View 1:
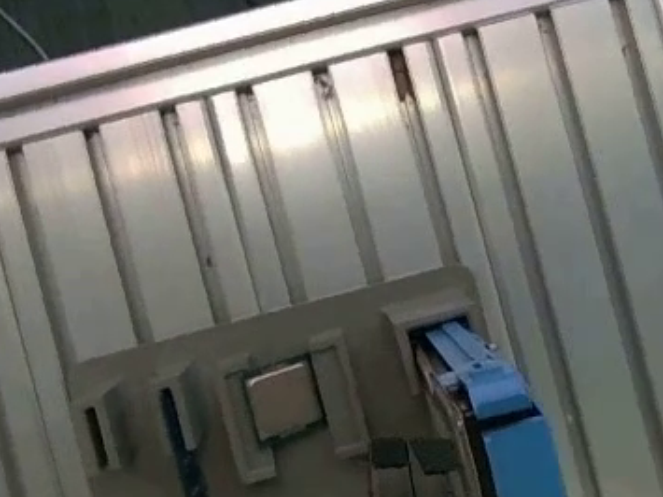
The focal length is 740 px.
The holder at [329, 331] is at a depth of fifteen inches.
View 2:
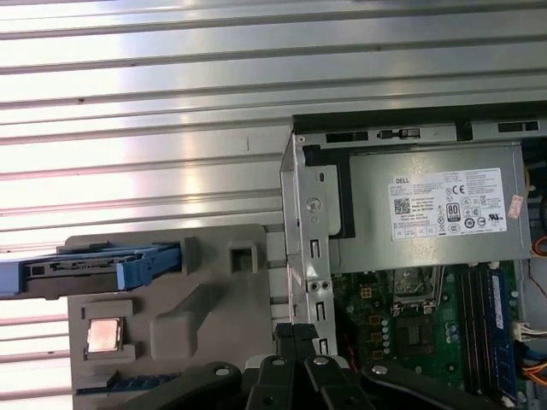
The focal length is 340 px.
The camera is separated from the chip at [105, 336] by fourteen inches.
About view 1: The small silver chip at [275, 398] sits fourteen inches from the camera.
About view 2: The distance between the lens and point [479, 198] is nine inches.
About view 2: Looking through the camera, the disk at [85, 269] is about nine inches away.
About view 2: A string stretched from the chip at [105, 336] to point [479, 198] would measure fourteen inches.
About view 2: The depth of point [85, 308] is fourteen inches.
